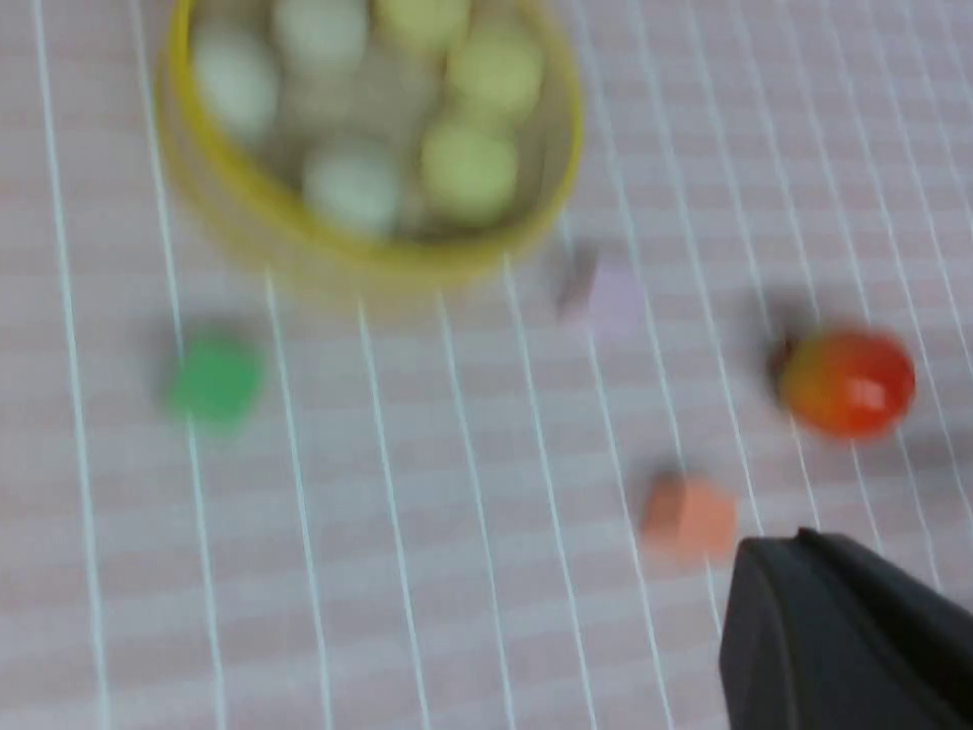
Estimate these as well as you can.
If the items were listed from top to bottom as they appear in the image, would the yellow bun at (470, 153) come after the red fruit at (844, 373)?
No

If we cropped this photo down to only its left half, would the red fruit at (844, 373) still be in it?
No

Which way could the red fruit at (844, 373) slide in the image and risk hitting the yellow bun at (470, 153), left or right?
Left

